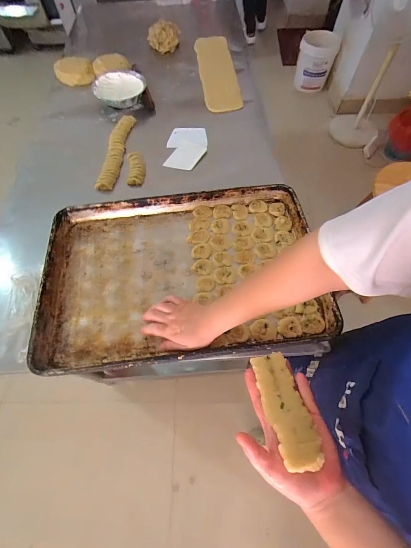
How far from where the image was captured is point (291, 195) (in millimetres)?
660

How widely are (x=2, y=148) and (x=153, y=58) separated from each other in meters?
0.683

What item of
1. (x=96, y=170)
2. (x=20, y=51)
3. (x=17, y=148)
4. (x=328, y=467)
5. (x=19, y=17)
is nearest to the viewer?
(x=328, y=467)

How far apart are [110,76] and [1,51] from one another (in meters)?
1.517

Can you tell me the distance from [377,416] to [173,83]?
1.083 meters

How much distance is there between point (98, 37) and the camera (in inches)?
46.66

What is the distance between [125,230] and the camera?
650 mm

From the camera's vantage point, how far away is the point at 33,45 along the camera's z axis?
1686 millimetres

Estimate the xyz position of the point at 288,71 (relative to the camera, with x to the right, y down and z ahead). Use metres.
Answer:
(0.656, -1.607, 2.102)

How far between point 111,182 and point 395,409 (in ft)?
2.488

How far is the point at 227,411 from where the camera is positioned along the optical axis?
44.01 inches

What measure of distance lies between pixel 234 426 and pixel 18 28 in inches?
97.79

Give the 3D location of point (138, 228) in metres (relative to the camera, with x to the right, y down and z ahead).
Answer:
(-0.164, -0.112, 0.653)

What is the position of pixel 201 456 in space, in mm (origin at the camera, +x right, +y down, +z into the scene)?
(-17, 715, 1037)

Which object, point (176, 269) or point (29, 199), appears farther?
point (29, 199)

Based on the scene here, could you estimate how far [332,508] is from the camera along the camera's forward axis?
28.3 cm

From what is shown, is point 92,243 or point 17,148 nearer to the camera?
point 92,243

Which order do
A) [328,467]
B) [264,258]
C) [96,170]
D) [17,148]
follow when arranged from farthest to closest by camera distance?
1. [96,170]
2. [17,148]
3. [264,258]
4. [328,467]

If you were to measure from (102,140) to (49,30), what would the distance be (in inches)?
57.40

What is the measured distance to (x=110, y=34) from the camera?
3.767 feet

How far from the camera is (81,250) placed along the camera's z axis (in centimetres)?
62.2

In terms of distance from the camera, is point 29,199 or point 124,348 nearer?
point 124,348

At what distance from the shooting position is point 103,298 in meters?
0.567
